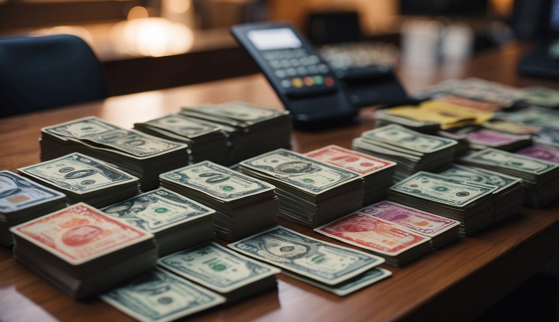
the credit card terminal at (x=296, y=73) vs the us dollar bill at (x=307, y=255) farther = credit card terminal
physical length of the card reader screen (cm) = 7
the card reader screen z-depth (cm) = 108
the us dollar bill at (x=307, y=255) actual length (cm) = 13
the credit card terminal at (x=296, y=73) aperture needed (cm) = 7
